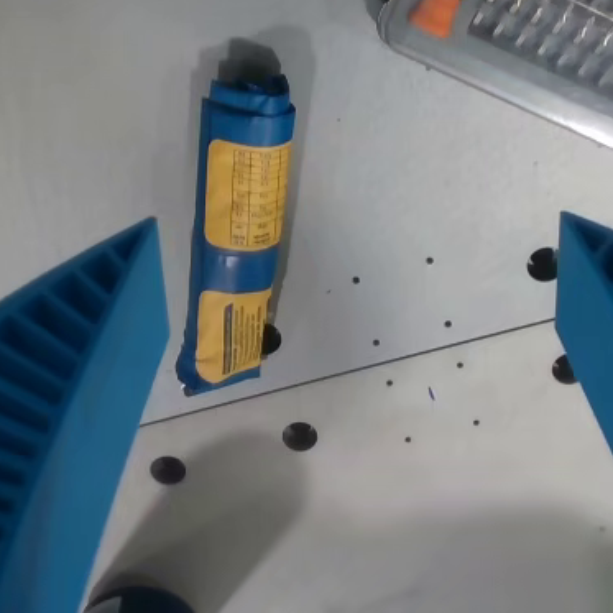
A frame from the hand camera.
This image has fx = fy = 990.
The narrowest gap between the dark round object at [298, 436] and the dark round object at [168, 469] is 5.3 centimeters.
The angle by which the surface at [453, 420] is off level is 0°.
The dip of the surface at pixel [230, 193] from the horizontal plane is 20°.
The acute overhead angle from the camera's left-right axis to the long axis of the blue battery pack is 83°.
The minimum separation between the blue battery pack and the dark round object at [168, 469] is 6.6 centimeters.
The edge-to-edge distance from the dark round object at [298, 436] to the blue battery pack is 4.8 centimeters.
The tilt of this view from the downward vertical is 30°.
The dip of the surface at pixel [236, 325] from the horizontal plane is 8°.
